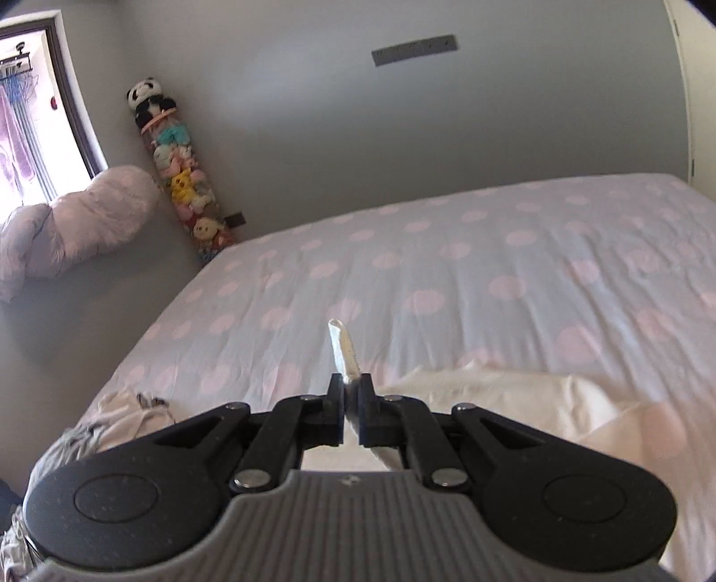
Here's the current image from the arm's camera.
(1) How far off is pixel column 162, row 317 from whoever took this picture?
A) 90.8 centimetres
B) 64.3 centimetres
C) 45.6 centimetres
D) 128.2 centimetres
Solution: A)
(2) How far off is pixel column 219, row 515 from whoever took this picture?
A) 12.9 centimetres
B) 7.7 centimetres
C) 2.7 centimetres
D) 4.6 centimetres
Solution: D)
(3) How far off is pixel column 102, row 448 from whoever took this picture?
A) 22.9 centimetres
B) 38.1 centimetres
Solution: B)
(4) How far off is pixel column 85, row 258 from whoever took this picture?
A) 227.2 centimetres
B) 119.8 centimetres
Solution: B)
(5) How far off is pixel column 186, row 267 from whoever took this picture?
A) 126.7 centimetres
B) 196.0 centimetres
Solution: B)
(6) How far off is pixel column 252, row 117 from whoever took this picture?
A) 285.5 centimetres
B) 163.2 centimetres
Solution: B)
